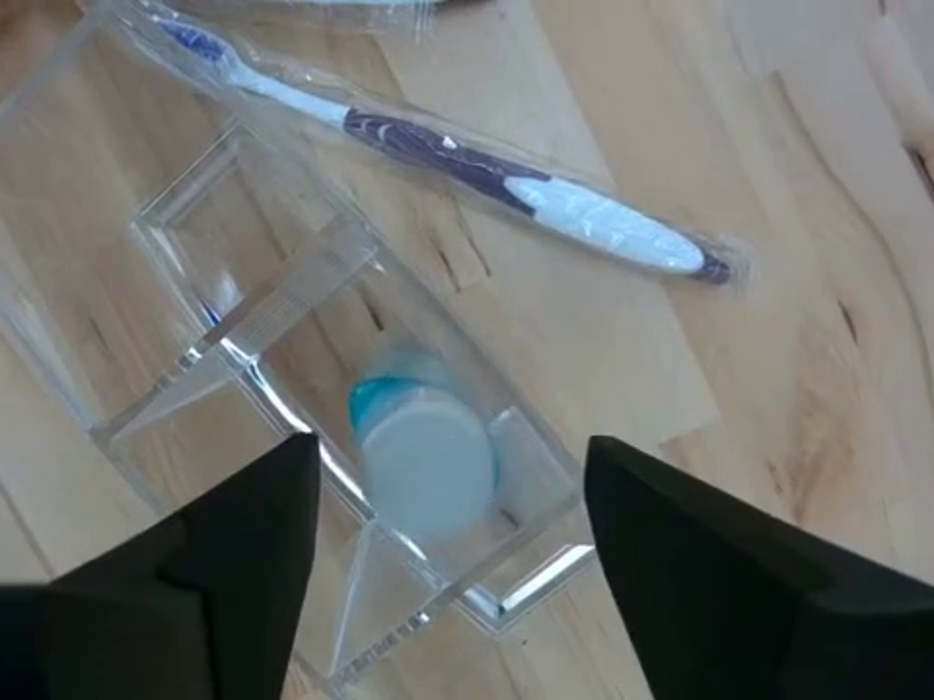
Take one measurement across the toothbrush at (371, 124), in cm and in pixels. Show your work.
Physical size ≈ 17.7 cm
Edge pixels: (176, 41), (729, 277)
Apparent size = √((729 - 176)² + (277 - 41)²) = 601 px
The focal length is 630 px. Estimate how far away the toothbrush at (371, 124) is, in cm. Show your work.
Depth = focal length · physical size / apparent size = 630 · 17.7 / 601 = 18.6 cm
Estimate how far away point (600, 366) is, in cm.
19.3
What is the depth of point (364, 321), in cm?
19.6
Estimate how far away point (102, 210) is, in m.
0.195
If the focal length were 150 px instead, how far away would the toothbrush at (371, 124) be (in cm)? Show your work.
Depth = focal length · physical size / apparent size = 150 · 17.7 / 601 = 4.4 cm
